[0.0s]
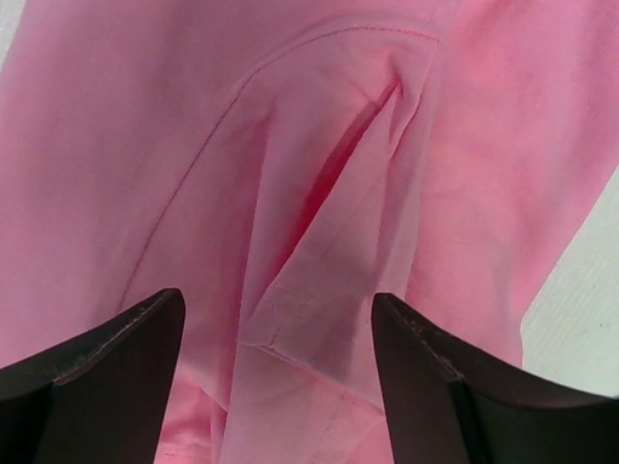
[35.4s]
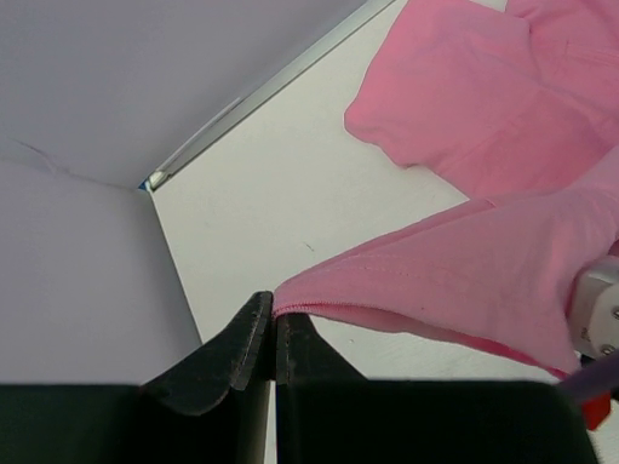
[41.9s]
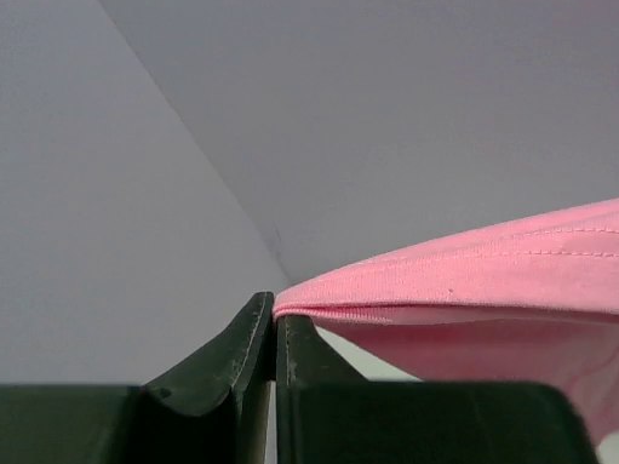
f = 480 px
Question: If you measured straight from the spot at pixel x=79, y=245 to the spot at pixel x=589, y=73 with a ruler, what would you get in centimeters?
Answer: 61.9 centimetres

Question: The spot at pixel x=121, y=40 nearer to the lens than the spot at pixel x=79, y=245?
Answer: no

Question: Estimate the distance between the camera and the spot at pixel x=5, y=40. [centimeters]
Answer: 41.5 centimetres

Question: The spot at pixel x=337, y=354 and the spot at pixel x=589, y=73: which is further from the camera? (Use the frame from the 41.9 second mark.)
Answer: the spot at pixel x=589, y=73

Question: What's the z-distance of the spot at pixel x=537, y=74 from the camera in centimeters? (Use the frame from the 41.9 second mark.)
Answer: 59.6 centimetres

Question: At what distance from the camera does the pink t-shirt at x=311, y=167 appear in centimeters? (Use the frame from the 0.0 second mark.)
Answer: 14.8 centimetres

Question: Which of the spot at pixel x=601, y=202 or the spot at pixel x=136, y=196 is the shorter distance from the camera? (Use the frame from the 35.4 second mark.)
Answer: the spot at pixel x=601, y=202

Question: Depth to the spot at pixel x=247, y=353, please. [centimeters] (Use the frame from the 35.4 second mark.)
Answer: 9.3 centimetres

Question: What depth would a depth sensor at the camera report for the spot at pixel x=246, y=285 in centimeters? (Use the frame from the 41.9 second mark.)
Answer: 73.6 centimetres

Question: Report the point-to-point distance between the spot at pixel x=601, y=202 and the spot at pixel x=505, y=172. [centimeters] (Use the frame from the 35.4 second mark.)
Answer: 17.8 centimetres

